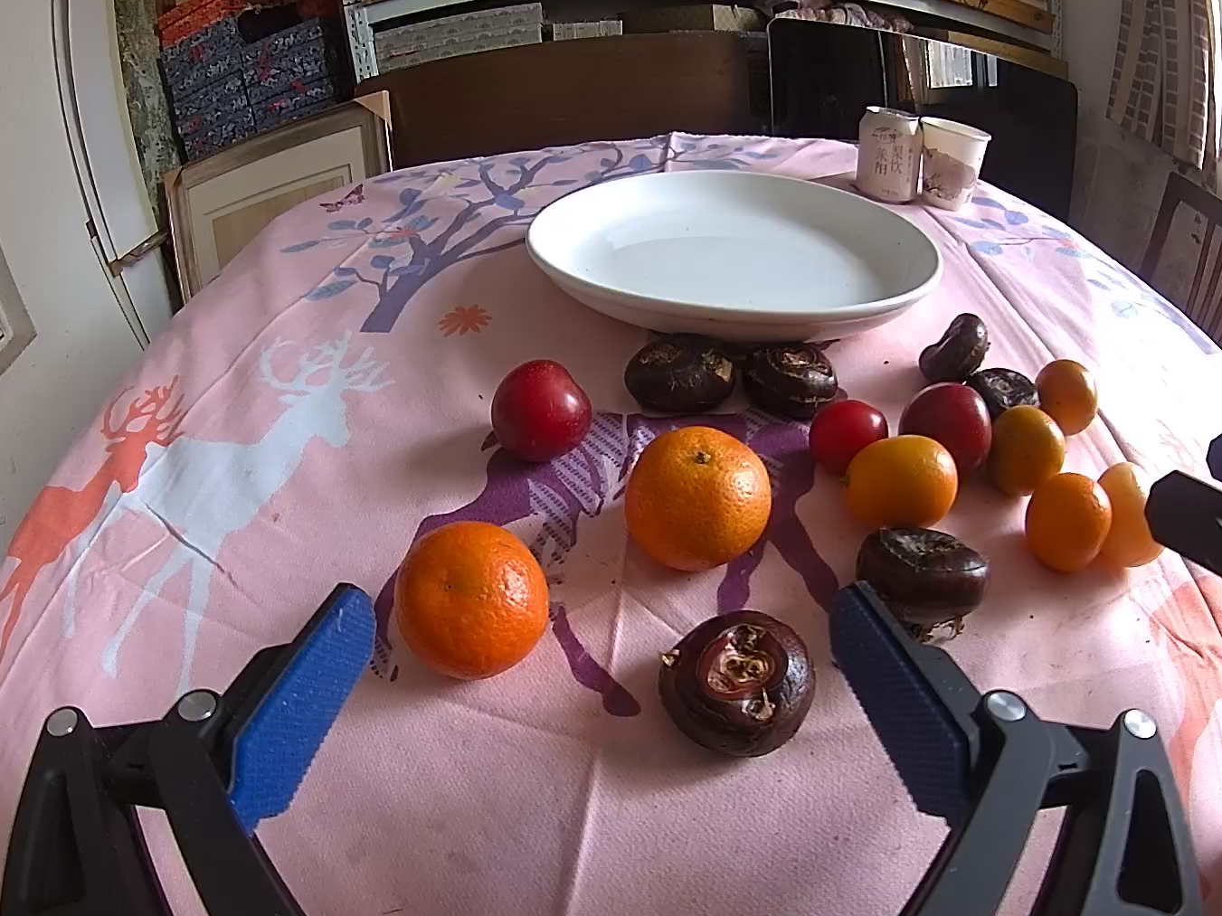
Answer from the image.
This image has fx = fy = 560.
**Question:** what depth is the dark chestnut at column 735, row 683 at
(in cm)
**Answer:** about 12.7 cm

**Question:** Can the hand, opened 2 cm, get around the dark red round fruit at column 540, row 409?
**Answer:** no

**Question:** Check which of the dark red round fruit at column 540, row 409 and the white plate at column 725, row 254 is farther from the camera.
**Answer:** the white plate

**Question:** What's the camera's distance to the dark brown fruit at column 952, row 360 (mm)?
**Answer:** about 218 mm

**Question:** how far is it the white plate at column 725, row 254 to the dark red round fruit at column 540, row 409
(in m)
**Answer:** about 0.208 m

